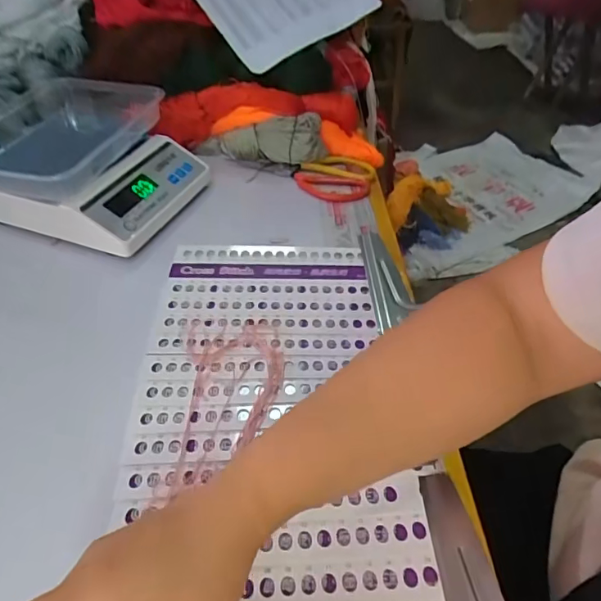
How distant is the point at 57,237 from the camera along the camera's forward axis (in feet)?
1.88

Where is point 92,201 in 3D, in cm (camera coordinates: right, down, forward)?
(-23.1, -10.9, 54.3)

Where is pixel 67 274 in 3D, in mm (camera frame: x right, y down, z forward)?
(-253, -28, 531)

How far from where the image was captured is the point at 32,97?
27.03 inches

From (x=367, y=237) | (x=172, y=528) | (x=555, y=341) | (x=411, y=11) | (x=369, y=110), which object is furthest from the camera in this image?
(x=411, y=11)

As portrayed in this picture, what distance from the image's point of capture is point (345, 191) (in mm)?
657

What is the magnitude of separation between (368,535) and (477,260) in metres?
1.23

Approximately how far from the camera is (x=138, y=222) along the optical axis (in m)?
0.56

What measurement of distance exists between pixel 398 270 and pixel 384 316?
7.0 cm

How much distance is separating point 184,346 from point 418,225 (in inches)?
47.06

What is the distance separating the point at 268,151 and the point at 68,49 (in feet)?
1.10

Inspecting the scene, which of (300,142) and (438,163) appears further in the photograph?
(438,163)

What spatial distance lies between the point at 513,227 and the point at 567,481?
4.256 ft

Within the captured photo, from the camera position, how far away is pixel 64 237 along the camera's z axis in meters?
0.57

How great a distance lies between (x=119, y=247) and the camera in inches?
21.42

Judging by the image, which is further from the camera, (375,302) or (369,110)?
(369,110)

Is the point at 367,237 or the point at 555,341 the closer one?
the point at 555,341

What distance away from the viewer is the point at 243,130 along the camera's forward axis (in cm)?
70.0

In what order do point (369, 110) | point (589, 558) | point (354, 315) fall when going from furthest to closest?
point (369, 110)
point (354, 315)
point (589, 558)

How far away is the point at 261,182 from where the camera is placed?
0.68 metres

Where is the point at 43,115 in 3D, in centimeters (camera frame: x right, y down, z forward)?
(-36.2, -26.1, 69.0)

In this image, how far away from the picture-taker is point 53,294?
1.719ft

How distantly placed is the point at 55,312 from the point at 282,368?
260 millimetres
